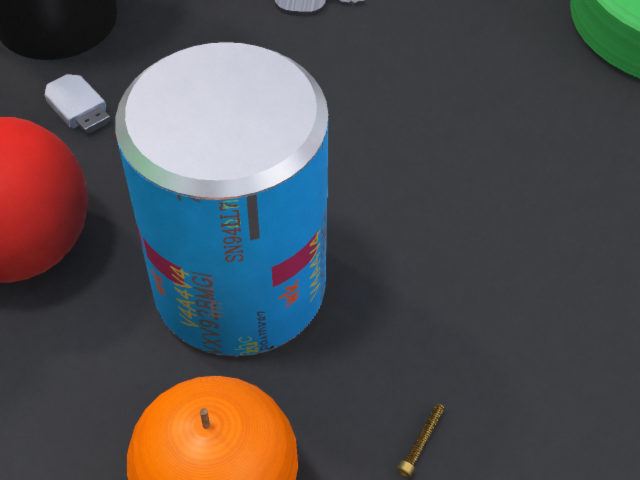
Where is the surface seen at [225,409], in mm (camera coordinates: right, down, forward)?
(-32, 57, 336)

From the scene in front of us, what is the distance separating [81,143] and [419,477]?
229 millimetres

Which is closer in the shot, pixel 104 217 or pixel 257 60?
pixel 257 60

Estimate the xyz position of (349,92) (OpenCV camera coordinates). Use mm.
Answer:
(15, -74, 503)

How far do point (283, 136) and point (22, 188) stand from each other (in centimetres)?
11.8

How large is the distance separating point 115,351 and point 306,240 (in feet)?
0.336

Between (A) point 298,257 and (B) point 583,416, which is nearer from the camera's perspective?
(A) point 298,257

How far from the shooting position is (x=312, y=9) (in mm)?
536

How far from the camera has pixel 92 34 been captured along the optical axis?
0.515m

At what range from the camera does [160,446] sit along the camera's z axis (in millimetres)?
331

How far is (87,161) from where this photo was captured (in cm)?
47.5

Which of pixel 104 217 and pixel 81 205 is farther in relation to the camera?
pixel 104 217

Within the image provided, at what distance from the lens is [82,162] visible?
47.5 cm

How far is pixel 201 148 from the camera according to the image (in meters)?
0.333

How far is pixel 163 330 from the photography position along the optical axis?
0.419 metres

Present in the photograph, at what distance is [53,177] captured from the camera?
39.9 centimetres

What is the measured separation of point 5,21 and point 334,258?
0.682ft
